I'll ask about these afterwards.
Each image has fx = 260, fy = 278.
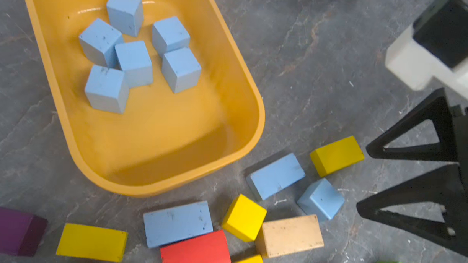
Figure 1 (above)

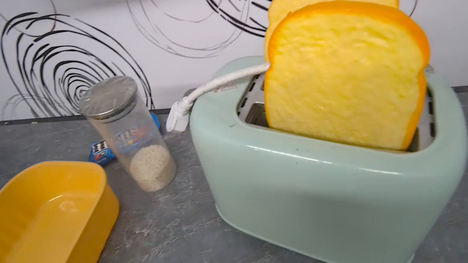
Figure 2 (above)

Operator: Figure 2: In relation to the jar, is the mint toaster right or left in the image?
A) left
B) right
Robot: B
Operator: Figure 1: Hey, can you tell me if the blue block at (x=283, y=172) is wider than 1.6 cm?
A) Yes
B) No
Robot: A
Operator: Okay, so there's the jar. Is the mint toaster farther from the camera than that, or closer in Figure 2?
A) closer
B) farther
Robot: A
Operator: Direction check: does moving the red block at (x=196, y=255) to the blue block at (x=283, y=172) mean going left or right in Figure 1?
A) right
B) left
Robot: A
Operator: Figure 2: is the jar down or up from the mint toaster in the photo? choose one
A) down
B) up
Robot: B
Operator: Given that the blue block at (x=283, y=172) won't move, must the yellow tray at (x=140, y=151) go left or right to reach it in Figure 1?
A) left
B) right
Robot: B
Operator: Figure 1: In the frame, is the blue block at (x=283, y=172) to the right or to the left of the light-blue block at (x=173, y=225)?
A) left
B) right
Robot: B
